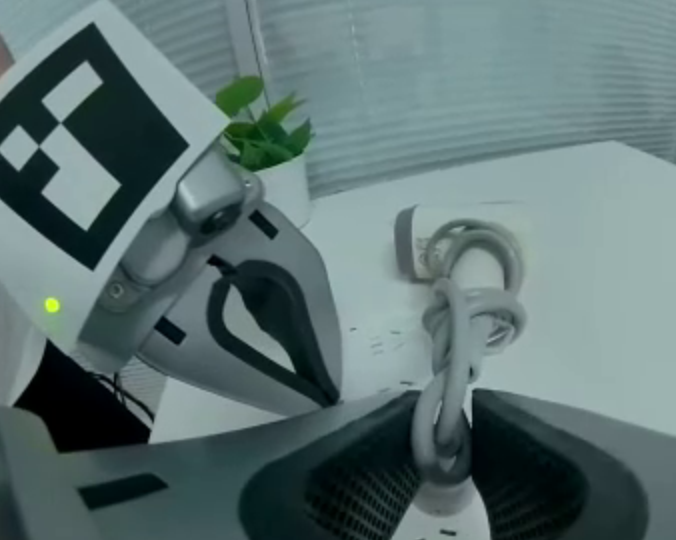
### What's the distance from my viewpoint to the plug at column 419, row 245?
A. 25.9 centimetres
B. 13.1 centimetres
A

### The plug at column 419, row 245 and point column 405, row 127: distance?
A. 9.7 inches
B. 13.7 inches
B

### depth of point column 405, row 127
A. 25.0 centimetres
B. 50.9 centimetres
B

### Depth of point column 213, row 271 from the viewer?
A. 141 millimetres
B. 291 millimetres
A

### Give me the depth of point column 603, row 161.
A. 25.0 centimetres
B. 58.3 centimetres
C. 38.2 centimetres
C

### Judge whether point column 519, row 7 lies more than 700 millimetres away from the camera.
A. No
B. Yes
A

